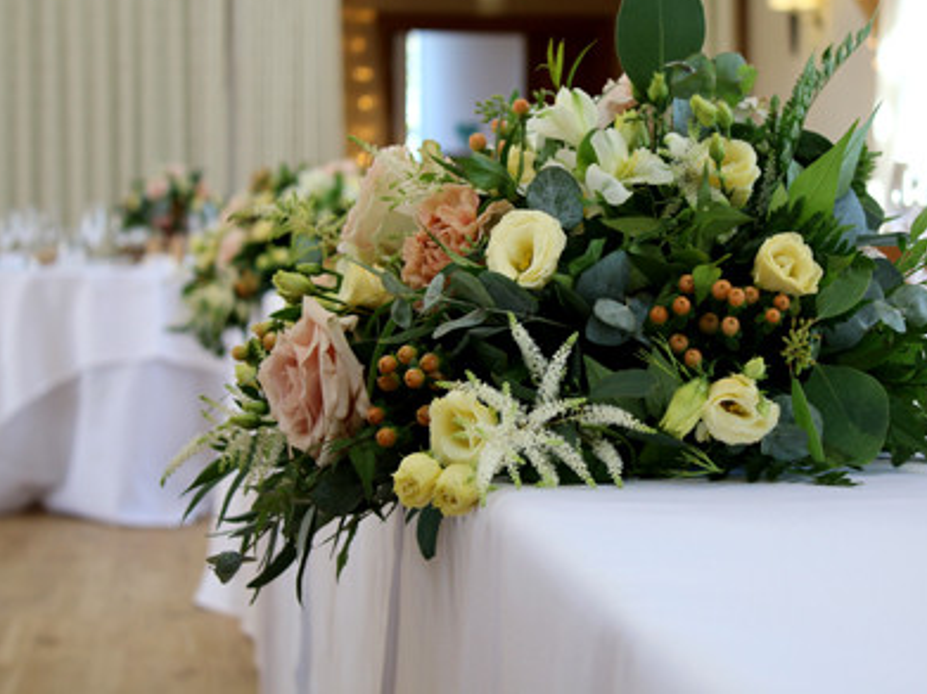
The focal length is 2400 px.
To grasp the white astilbe located at [541, 420], the gripper must open about 0.12 m.
Lengthwise, the peach rose located at [316, 382] comes in at around 0.11 m.
Measured from the camera, the peach rose located at [316, 382] is 1.53 m away.
The floral arrangement located at [603, 309] appears at a camera distance of 1.48 m.
The peach rose located at [316, 382] is roughly 0.07 m across.
